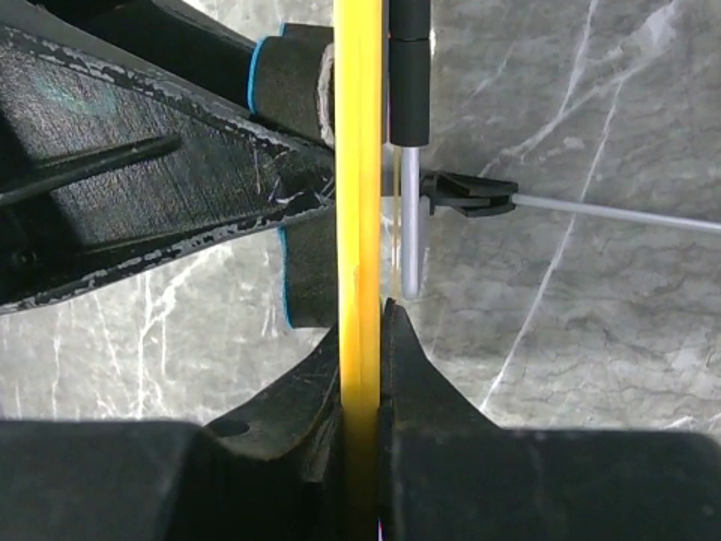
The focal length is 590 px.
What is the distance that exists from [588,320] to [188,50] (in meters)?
0.21

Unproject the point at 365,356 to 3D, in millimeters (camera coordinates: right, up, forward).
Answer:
(1, -13, 89)

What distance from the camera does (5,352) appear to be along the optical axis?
706 millimetres

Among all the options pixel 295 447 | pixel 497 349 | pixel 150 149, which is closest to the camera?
pixel 295 447

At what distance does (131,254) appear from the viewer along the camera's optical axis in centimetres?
13.2

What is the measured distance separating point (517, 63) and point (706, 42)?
76 millimetres

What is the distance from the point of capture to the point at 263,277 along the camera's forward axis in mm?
399

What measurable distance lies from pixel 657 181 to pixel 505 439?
0.780 ft

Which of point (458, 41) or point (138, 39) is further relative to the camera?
point (458, 41)

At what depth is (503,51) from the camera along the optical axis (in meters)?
0.26

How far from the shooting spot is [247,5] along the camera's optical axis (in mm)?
336

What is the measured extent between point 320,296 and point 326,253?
12 millimetres

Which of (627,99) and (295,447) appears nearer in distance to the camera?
(295,447)

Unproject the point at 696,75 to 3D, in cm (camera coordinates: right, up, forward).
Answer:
(13.0, 7.5, 21.6)

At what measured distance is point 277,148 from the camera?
0.394 ft

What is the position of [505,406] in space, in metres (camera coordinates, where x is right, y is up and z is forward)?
(0.078, -0.073, 0.316)

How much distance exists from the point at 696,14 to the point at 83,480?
0.25 metres

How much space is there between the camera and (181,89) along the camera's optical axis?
0.382 ft

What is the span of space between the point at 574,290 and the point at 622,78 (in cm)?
9.7

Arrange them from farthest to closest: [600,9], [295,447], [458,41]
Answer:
1. [458,41]
2. [600,9]
3. [295,447]

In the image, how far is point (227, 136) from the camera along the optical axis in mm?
120

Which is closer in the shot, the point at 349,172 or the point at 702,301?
the point at 349,172

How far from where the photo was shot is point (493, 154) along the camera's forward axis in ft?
0.90
